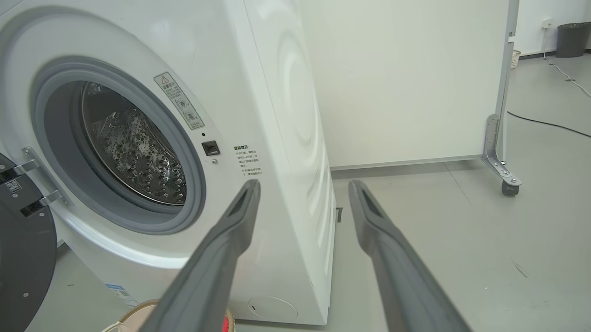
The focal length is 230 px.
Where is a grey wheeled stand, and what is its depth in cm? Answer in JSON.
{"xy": [511, 182], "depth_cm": 67.4}
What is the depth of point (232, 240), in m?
0.07
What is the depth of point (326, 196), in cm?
61.9
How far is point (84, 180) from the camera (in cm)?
42.6
